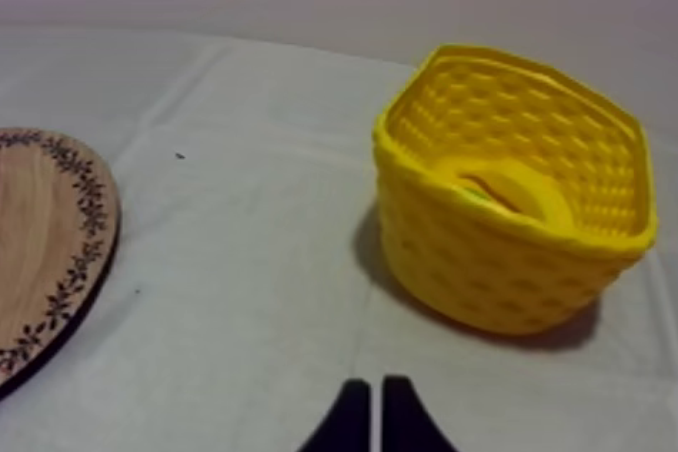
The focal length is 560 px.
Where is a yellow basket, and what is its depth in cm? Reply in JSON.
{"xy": [494, 127], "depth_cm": 46.1}
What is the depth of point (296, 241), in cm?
38.6
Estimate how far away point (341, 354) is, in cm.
32.7
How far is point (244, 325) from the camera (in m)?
0.327
